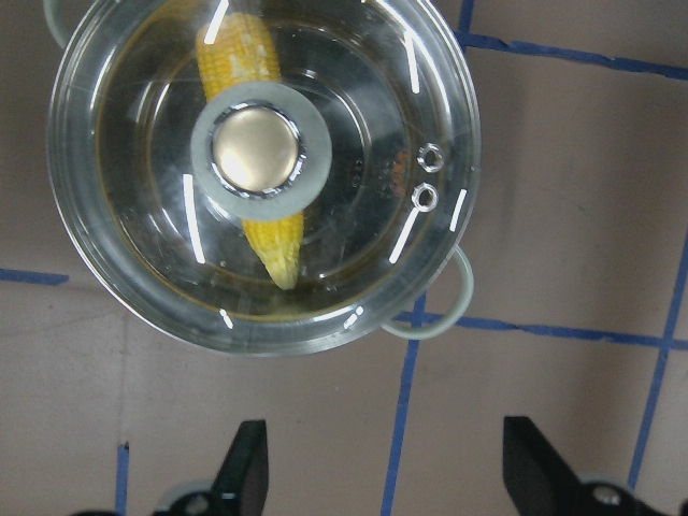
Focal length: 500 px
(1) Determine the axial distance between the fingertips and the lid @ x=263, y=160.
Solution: 7.0 cm
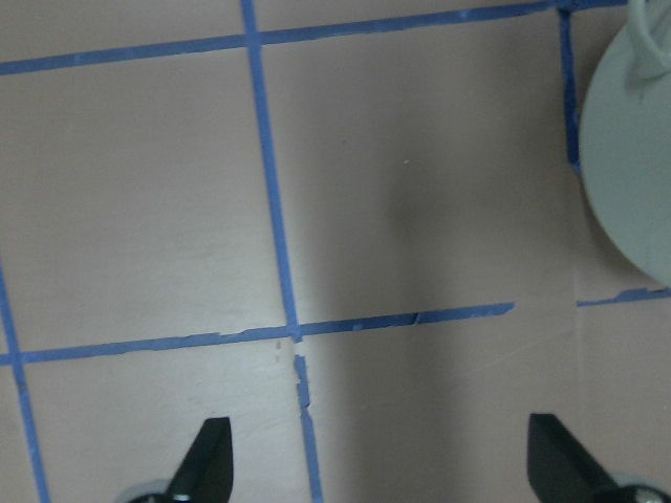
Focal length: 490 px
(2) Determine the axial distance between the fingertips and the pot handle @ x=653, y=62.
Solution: 17.9 cm
